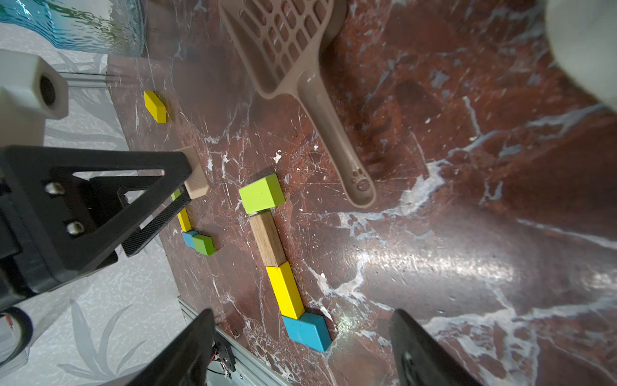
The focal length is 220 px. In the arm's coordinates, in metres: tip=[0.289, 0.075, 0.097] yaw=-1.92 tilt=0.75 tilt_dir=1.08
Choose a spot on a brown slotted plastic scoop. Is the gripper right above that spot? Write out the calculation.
Brown slotted plastic scoop: pixel (281, 32)
Spot straight below the gripper: (389, 232)
Gap right in the picture ≈ -0.106 m
Gap up in the picture ≈ 0.132 m
Picture right, in the arm's axes = (cos(yaw), sin(yaw)) = (cos(-1.92), sin(-1.92)) = (-0.342, -0.940)
Picture up, in the arm's axes = (-sin(yaw), cos(yaw)) = (0.940, -0.342)
Move = gap right × picture right + gap up × picture up = -0.106 × (-0.342, -0.940) + 0.132 × (0.940, -0.342) = (0.160, 0.054) m
Target = tip + move = (0.289, 0.075) + (0.160, 0.054) = (0.449, 0.129) m
Length of the move = √(0.160² + 0.054²) = 0.169 m
Lined up (within 0.02 m)? 0.169 ≥ 0.02, so no
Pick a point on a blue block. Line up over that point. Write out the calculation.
Blue block: pixel (307, 330)
Spot straight below the gripper: (389, 232)
Gap right in the picture ≈ -0.065 m
Gap up in the picture ≈ -0.135 m
Picture right, in the arm's axes = (cos(yaw), sin(yaw)) = (cos(-1.92), sin(-1.92)) = (-0.342, -0.940)
Picture up, in the arm's axes = (-sin(yaw), cos(yaw)) = (0.940, -0.342)
Move = gap right × picture right + gap up × picture up = -0.065 × (-0.342, -0.940) + (-0.135) × (0.940, -0.342) = (-0.105, 0.107) m
Target = tip + move = (0.289, 0.075) + (-0.105, 0.107) = (0.184, 0.182) m
Length of the move = √((-0.105)² + 0.107²) = 0.150 m
Lined up to begin with (within 0.02 m)? 0.150 ≥ 0.02, so no
